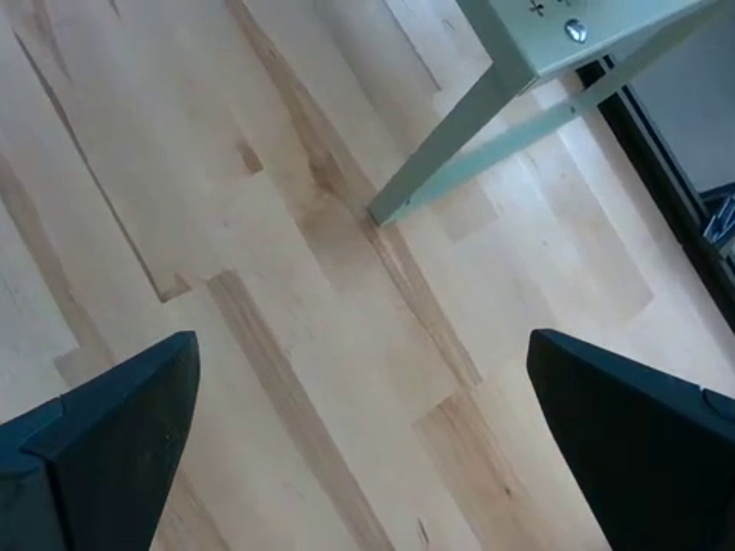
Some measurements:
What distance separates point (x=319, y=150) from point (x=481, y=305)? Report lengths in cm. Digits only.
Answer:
14.2
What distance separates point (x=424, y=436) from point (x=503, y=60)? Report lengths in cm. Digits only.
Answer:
20.4
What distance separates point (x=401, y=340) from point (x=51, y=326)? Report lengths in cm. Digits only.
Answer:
18.8
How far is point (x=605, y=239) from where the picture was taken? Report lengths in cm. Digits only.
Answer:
37.9
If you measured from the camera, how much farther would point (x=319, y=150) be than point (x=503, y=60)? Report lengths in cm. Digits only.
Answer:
12.5
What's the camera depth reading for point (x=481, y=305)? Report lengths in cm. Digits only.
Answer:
32.6
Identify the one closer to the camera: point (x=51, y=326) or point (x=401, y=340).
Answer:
point (x=51, y=326)
